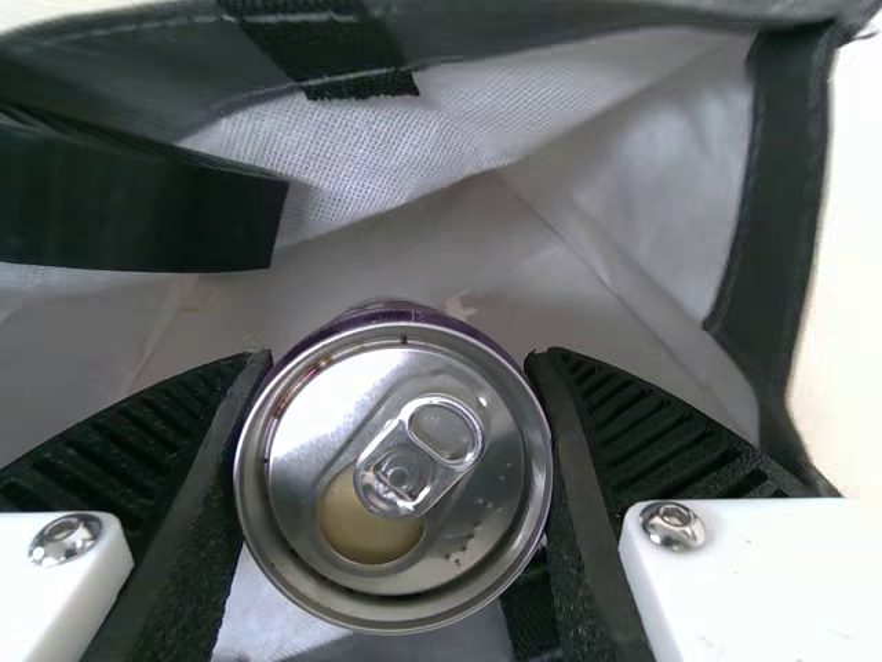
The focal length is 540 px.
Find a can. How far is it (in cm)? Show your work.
Pixel: (393, 469)
Edge pixels: (329, 621), (463, 323)
Apparent size = sqrt((463 - 329)**2 + (621 - 323)**2) = 327 px
Actual size ~ 5.7 cm
Depth = focal length * actual size / apparent size = 540 * 5.7 / 327 = 9.4 cm
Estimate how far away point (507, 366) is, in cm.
9.6
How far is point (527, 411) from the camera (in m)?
0.10
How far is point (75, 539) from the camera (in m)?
0.06
